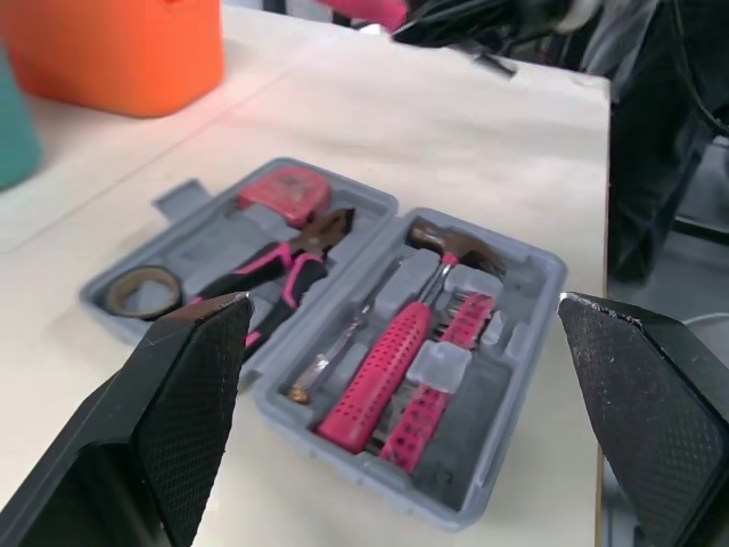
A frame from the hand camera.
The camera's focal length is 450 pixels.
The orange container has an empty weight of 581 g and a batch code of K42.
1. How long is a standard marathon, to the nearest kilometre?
42 kilometres
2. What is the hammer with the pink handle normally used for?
It is used for driving in nails.
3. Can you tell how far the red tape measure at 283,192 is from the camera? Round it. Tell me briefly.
The camera is 0.34 metres from the red tape measure at 283,192.
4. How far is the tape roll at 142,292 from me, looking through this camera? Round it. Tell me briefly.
Its depth is about 0.26 metres.
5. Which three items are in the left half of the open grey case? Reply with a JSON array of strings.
["tape measure", "pliers", "roll of tape"]
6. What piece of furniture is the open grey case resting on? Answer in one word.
Table
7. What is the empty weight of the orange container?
581 g
